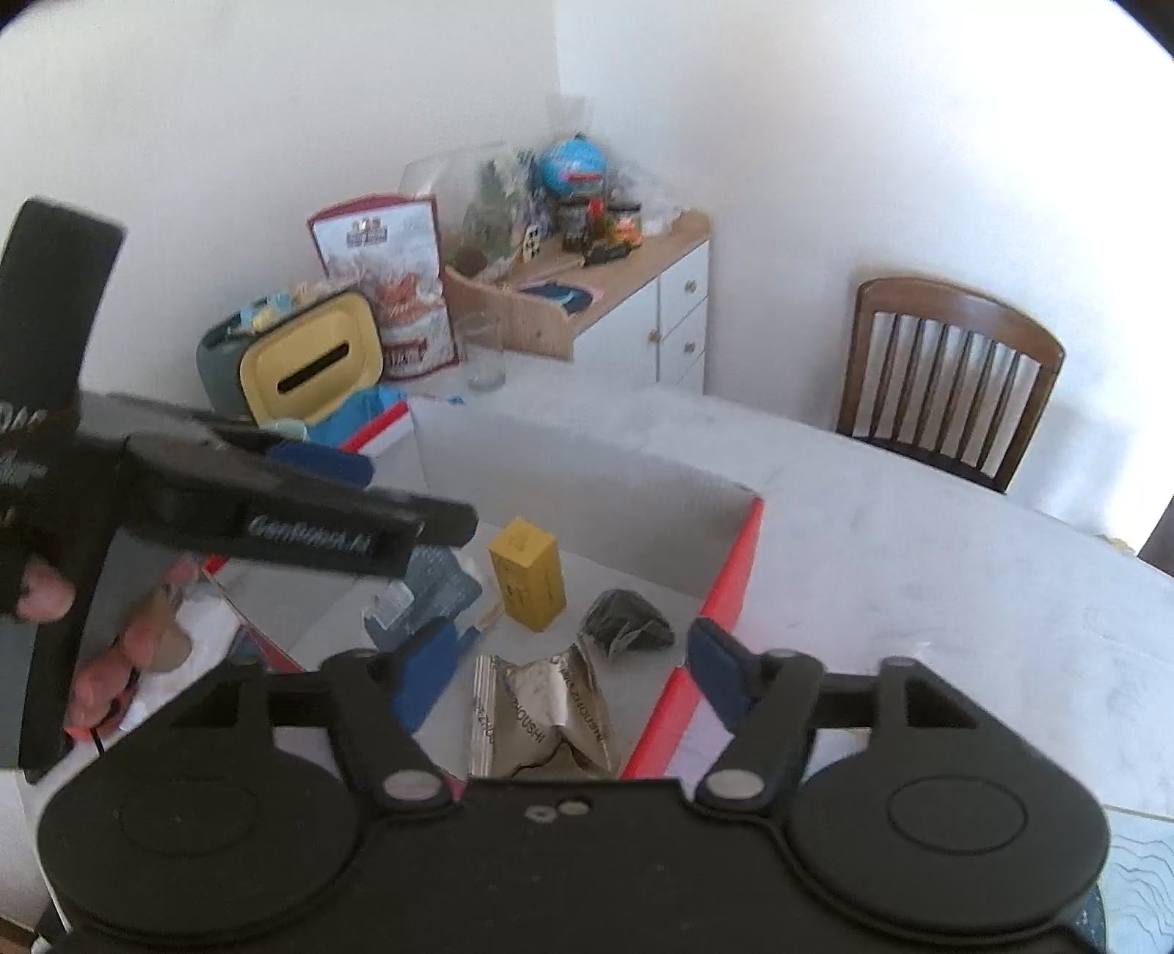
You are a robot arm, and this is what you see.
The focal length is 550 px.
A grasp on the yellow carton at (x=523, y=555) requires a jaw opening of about 4 centimetres.
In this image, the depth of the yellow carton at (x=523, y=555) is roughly 33 centimetres.
